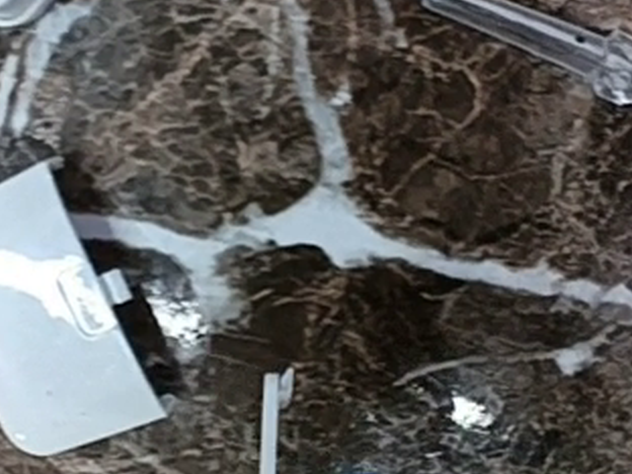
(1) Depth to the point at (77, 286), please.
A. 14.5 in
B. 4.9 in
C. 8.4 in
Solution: B
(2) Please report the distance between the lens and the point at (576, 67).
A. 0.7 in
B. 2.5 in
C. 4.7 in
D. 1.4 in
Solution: C
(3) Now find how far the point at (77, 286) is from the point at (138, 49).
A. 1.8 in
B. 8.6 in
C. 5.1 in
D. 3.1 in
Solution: A
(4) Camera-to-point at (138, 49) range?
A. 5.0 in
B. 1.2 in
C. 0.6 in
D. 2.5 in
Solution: A
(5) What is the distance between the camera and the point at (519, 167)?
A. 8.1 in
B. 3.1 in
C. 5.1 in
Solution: C
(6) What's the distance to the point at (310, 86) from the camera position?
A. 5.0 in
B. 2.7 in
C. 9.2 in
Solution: A
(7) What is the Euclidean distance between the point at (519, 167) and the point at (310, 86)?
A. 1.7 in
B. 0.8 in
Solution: A
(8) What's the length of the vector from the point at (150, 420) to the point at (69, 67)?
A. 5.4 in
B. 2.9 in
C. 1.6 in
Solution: B
